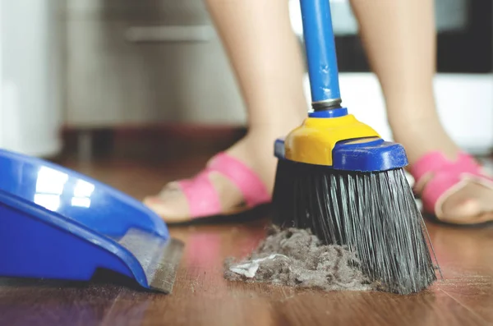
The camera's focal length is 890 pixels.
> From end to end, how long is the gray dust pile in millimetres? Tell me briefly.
I'd put the gray dust pile at 122 millimetres.
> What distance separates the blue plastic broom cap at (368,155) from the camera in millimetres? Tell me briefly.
695 millimetres.
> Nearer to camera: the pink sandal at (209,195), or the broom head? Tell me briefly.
That would be the broom head.
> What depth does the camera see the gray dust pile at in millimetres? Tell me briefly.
It's 726 millimetres away.
